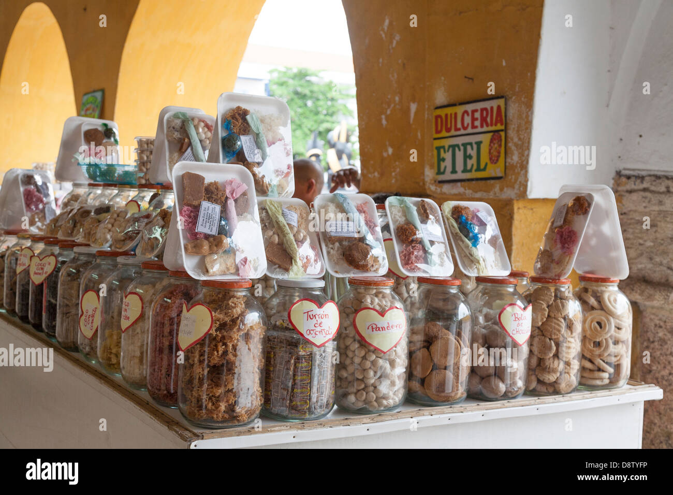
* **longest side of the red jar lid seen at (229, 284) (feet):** 0.3
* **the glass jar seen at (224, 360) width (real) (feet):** 0.5
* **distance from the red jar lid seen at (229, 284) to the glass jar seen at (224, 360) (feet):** 0.5
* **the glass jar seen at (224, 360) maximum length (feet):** 0.9
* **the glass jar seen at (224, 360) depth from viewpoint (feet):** 5.9
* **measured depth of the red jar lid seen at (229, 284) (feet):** 6.0
